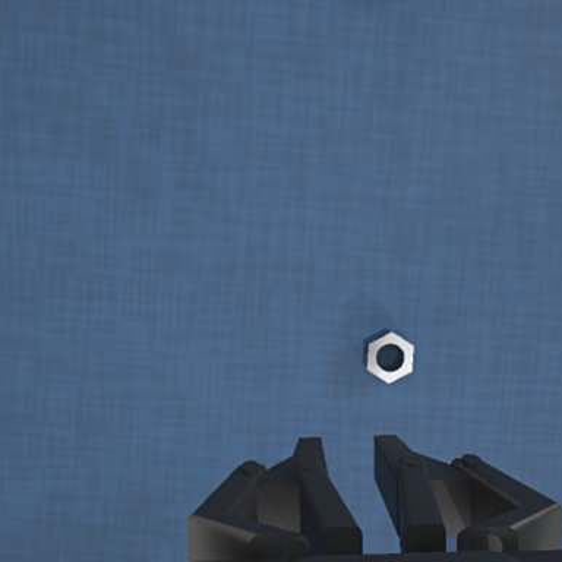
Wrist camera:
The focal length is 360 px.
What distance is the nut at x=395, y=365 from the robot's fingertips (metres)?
0.059 m

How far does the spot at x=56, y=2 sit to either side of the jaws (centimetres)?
left by 11.7 cm

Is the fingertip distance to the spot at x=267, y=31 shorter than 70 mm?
no

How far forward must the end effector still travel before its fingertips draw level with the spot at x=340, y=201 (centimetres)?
5.2 cm

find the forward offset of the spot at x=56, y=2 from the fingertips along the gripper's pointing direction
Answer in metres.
0.049 m

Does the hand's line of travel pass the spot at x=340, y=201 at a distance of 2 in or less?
no

